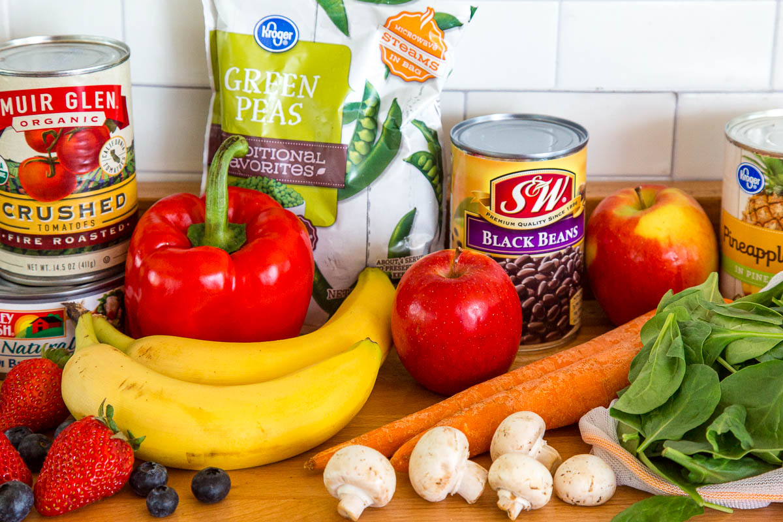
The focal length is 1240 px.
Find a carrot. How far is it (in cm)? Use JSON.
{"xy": [483, 391], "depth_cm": 62.6}
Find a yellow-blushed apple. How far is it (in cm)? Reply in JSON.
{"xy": [646, 249], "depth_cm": 68.0}
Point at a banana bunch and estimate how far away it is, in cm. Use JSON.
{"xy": [233, 385], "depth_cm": 59.6}
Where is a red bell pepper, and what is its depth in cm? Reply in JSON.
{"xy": [219, 263], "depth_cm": 63.3}
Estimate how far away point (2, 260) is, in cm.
65.1
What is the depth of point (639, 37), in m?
0.721
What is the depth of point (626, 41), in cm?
72.2
